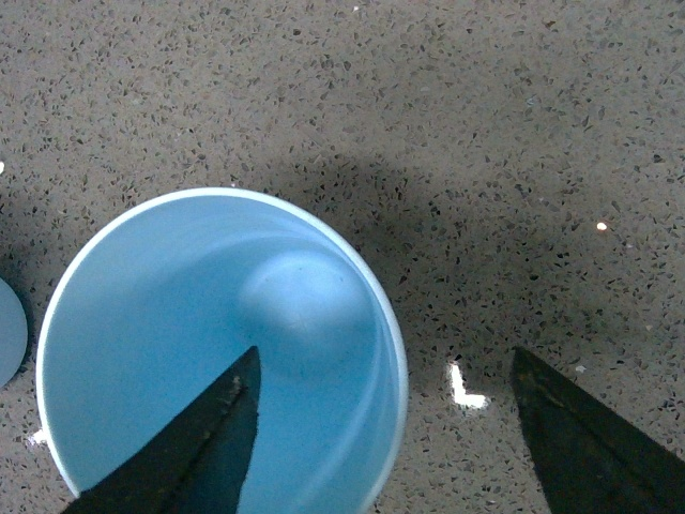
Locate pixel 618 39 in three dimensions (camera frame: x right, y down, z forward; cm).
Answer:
(9.5, -7.8, 14.7)

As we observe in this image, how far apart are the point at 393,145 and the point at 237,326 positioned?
0.293 feet

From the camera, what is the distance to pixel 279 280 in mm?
162

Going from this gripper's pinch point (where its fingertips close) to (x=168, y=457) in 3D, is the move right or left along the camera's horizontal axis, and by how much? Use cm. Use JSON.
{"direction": "left", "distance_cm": 3.5}

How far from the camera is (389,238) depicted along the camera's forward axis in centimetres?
15.7

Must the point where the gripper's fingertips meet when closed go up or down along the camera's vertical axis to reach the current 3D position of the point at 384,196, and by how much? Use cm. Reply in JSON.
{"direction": "up", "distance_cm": 4.7}

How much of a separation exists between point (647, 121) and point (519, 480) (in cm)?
13.3

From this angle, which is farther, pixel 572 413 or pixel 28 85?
pixel 28 85

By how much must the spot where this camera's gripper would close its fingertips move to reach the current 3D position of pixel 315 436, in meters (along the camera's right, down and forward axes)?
(-0.016, 0.030, 0.028)

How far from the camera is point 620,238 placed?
0.480ft

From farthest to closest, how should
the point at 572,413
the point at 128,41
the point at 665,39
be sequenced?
1. the point at 128,41
2. the point at 665,39
3. the point at 572,413

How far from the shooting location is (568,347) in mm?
149

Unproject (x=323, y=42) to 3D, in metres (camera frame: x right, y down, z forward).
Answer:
(-0.007, -0.084, 0.161)

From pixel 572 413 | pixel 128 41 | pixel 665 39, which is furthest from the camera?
pixel 128 41

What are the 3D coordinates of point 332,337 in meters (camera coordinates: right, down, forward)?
(-0.004, 0.028, 0.160)

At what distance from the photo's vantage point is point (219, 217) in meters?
0.100

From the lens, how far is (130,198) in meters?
0.173

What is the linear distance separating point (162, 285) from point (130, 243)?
2.5cm

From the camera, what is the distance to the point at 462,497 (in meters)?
0.154

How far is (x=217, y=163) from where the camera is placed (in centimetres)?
16.7

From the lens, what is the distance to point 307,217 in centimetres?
7.9

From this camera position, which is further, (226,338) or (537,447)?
(226,338)

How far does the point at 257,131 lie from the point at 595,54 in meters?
0.125

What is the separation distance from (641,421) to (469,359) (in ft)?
0.202

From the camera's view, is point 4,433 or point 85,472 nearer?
point 85,472

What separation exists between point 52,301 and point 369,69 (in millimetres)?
128

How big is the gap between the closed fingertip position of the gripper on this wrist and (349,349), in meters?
0.059
